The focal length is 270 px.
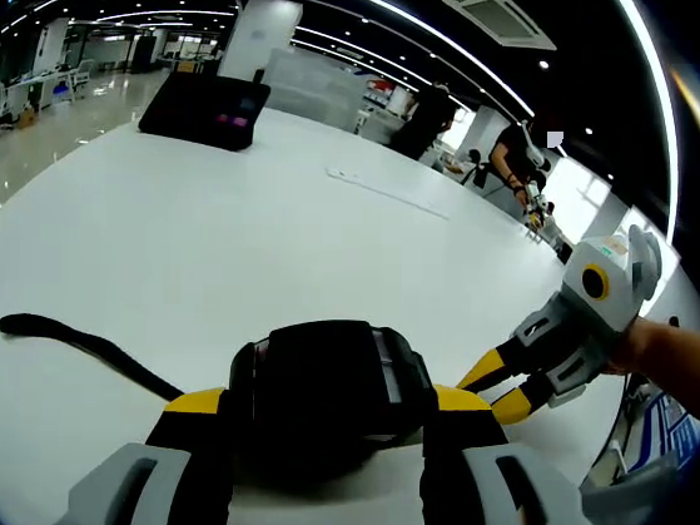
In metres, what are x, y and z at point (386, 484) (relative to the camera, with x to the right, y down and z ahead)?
(0.025, 0.138, 0.122)

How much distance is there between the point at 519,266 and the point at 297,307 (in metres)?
0.657

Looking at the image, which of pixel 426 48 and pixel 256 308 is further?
pixel 426 48

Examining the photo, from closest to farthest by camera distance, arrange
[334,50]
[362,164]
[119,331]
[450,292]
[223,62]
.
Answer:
1. [119,331]
2. [450,292]
3. [362,164]
4. [223,62]
5. [334,50]

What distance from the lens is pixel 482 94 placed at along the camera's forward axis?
4617 mm

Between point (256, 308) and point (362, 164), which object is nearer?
point (256, 308)

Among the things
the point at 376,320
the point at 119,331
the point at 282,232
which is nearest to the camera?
the point at 119,331

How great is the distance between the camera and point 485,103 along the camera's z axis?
4905mm

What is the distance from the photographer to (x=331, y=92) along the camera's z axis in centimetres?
98.6

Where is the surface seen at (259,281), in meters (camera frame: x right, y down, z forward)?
(-0.076, 0.016, 0.213)

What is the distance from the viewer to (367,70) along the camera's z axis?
5.058 meters

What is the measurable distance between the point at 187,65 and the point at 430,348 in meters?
5.769

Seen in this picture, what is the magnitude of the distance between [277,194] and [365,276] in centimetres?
16.9

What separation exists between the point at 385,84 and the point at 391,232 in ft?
21.378

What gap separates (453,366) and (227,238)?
252mm

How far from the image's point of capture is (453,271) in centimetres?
39.0

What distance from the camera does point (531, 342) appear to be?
16.8 cm

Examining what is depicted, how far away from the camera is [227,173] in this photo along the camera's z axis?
13.25 inches

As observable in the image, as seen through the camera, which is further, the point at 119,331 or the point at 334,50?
the point at 334,50

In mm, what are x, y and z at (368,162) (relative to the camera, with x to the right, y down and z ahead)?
(55, -285, 717)

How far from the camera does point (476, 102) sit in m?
5.076

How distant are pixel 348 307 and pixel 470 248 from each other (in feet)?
1.261

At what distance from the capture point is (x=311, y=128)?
32.02 inches
